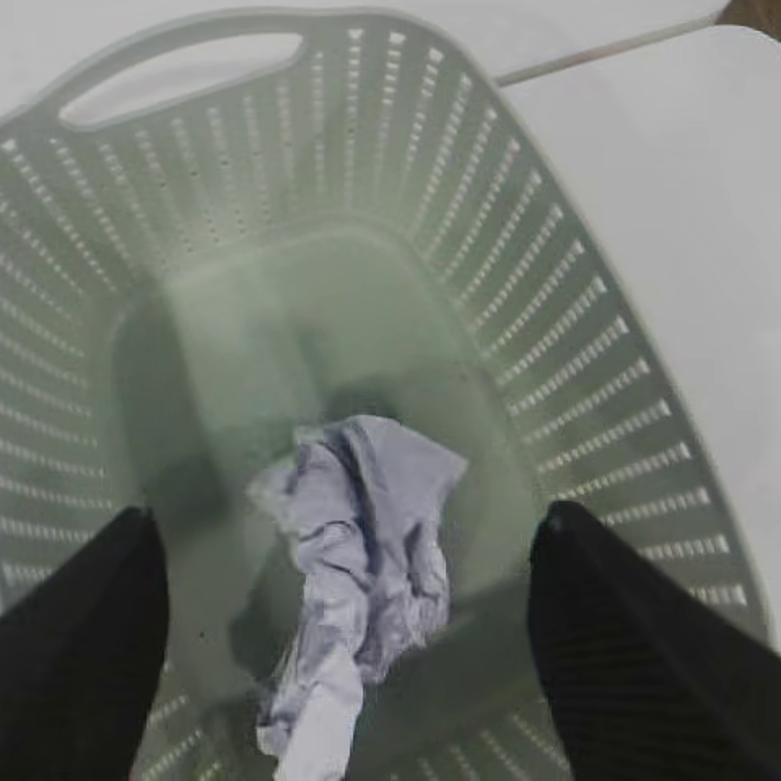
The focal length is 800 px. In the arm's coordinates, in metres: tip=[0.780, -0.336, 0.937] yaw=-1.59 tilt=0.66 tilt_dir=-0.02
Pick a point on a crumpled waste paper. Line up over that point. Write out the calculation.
Crumpled waste paper: at (358, 570)
Where the gripper would land: (340, 534)
Gap right in the image ≈ 0.004 m
Gap up in the image ≈ -0.009 m
Image right, in the arm's axes = (cos(yaw), sin(yaw)) = (cos(-1.59), sin(-1.59)) = (-0.019, -1.000)
Image up, in the arm's axes = (-sin(yaw), cos(yaw)) = (1.000, -0.019)
Move = gap right * image right + gap up * image up = 0.004 * (-0.019, -1.000) + (-0.009) * (1.000, -0.019) = (-0.009, -0.004) m
Target = tip + move = (0.780, -0.336) + (-0.009, -0.004) = (0.771, -0.340) m
Length of the move = sqrt((-0.009)^2 + (-0.004)^2) = 0.010 m
Lined up before moving (within 0.02 m)? 0.010 < 0.02, so yes
